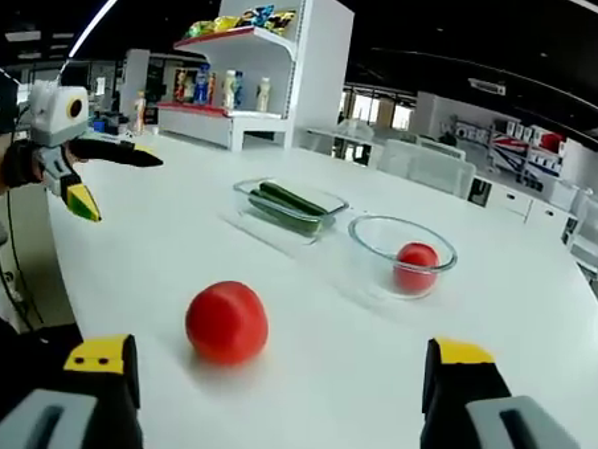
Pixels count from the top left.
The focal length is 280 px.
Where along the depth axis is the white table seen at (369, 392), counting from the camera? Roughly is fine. 22 cm
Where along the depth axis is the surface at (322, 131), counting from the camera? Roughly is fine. 298 cm
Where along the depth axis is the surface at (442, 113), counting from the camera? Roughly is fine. 601 cm
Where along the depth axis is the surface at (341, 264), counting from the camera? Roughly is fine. 43 cm
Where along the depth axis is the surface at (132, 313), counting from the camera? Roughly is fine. 25 cm
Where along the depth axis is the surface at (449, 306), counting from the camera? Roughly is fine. 35 cm
